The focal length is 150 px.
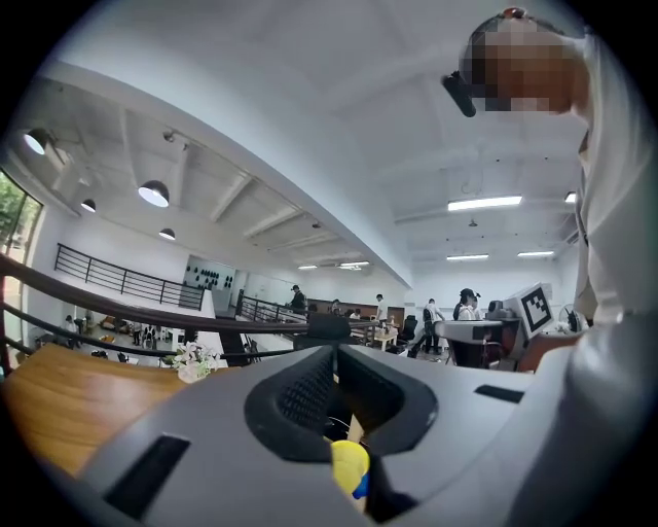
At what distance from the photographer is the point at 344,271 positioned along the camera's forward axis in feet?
21.497

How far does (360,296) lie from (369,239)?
13.069ft

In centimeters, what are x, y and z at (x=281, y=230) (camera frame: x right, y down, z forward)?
(-179.6, -128.9, 537.5)

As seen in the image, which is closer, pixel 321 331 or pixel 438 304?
pixel 321 331

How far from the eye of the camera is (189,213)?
460.3 centimetres

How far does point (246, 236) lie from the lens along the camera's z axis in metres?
6.102

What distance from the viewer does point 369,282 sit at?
5.950 m

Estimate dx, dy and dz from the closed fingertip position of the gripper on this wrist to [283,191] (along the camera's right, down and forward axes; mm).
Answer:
(-453, -741, 1224)

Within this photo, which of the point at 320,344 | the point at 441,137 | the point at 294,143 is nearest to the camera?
the point at 320,344

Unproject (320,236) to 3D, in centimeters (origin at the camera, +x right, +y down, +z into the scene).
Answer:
(-37.1, -101.4, 525.2)

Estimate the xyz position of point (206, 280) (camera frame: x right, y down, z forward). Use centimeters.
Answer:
(-568.8, 66.9, 595.7)

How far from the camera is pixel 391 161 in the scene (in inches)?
90.14

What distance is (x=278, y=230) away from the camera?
17.764ft

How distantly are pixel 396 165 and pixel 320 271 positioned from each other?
5.396m

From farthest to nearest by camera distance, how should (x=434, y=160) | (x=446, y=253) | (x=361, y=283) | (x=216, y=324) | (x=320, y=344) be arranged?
(x=361, y=283), (x=446, y=253), (x=434, y=160), (x=320, y=344), (x=216, y=324)

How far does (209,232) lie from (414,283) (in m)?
8.243

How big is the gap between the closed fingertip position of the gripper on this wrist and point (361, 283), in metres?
6.131

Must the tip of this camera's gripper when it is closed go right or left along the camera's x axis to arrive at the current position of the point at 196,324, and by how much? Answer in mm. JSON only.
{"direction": "left", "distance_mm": 764}

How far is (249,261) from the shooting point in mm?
6687

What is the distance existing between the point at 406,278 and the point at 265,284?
5812 millimetres

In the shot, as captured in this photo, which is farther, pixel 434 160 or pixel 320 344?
pixel 434 160

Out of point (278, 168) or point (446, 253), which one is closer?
point (278, 168)

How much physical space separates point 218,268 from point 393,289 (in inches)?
304.15

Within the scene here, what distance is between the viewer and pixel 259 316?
5.292 m

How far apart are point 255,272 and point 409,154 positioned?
23.431 feet

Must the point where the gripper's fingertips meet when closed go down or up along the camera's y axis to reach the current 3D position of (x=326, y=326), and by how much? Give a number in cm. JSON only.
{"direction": "down", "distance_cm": 38.6}

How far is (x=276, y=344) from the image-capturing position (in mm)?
4096
